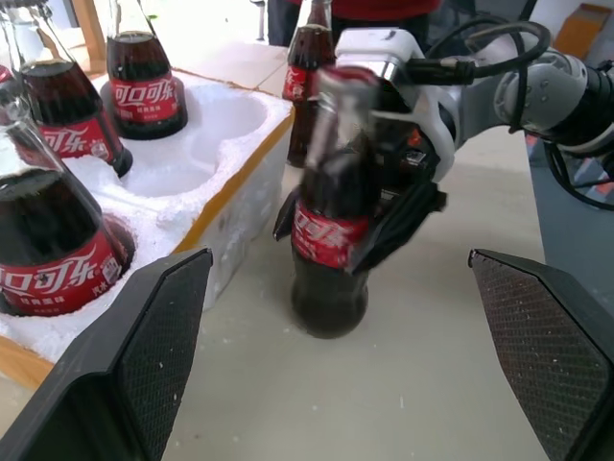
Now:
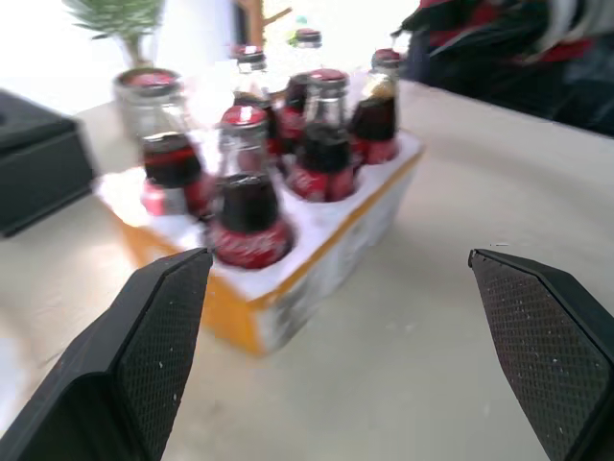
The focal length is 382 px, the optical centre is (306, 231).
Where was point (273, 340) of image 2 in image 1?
hidden
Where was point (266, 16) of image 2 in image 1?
out of view
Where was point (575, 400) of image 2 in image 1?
on the gripper
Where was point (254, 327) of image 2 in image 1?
hidden
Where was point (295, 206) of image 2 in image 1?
[132, 205]
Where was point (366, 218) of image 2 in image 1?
[236, 205]
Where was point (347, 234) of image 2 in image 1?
[211, 231]
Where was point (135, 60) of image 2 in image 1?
out of view
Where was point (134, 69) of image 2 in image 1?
out of view
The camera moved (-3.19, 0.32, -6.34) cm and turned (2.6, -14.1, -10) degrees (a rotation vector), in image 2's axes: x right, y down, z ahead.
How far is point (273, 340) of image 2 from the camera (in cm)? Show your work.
In image 1: hidden, so can't triangulate
Depth by eye ~ 28.9 cm
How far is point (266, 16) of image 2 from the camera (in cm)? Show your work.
In image 1: out of view, so can't triangulate
Depth by eye ~ 67.8 cm
